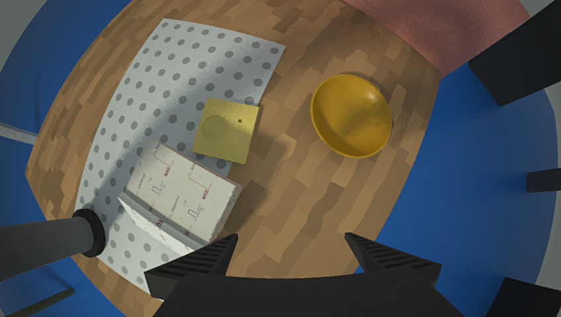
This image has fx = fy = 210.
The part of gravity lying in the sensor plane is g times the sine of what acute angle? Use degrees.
About 9 degrees
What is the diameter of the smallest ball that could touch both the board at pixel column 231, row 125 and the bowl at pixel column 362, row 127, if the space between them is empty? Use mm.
About 74 mm
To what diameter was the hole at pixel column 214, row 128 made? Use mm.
About 41 mm
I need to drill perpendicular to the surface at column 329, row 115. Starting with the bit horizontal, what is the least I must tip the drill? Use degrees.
About 88 degrees
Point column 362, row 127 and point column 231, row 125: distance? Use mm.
About 200 mm
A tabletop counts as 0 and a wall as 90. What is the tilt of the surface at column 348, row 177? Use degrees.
About 0 degrees
